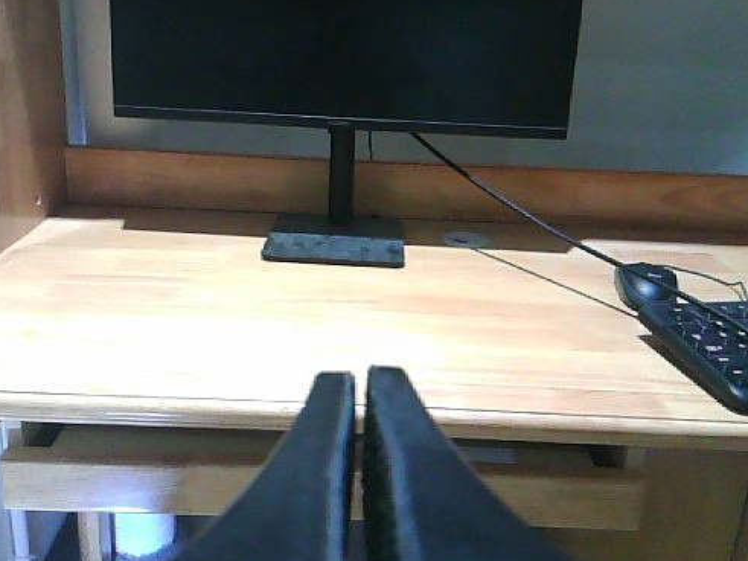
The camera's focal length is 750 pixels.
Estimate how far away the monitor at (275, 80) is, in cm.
86.5
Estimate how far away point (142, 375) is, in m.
0.61
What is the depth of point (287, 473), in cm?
8.5
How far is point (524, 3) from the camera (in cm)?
85.5
